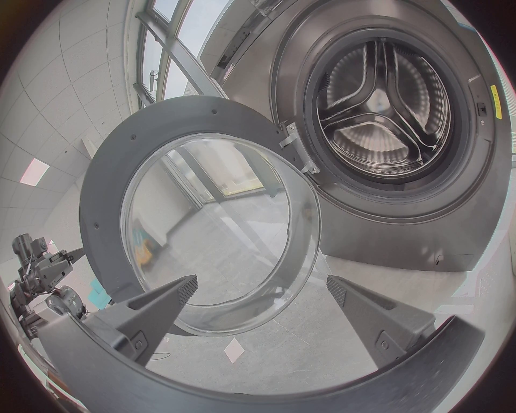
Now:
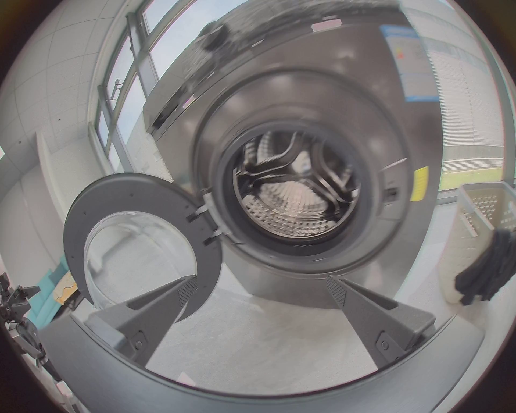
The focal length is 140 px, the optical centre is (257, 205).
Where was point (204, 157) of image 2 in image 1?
[287, 81]
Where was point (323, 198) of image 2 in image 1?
[404, 142]
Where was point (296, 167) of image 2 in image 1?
[371, 107]
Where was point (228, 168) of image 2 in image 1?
[315, 89]
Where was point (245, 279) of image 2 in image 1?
[324, 234]
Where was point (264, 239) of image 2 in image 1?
[355, 178]
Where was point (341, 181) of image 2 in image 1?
[422, 118]
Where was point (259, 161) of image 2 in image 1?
[329, 105]
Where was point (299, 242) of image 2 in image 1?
[394, 180]
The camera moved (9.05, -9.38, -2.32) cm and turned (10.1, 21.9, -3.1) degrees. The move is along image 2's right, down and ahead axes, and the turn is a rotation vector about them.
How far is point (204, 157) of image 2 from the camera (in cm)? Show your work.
In image 1: (287, 81)
Lens distortion: too large to triangulate
Depth by eye: about 27.9 cm
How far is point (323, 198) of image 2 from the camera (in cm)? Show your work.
In image 1: (404, 142)
Lens distortion: too large to triangulate
Depth by eye: about 52.3 cm
